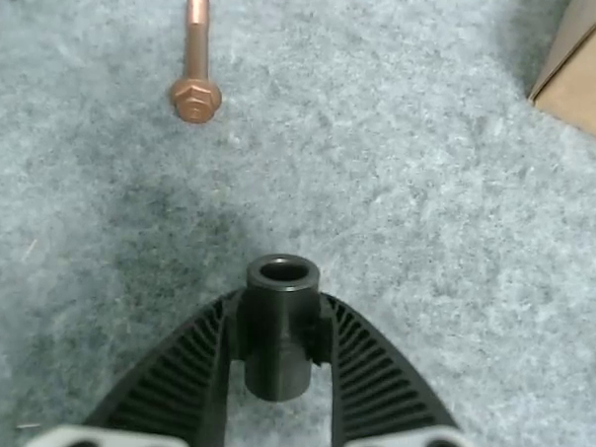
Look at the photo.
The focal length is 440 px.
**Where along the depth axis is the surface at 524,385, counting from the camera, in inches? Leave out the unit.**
6.1

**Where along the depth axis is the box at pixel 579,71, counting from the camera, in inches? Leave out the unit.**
7.2

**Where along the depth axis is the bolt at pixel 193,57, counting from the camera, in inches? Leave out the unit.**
7.5

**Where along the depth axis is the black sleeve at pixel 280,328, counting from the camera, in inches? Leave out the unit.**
4.4

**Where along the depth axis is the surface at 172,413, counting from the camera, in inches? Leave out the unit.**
3.2

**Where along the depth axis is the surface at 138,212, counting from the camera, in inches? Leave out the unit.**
6.6

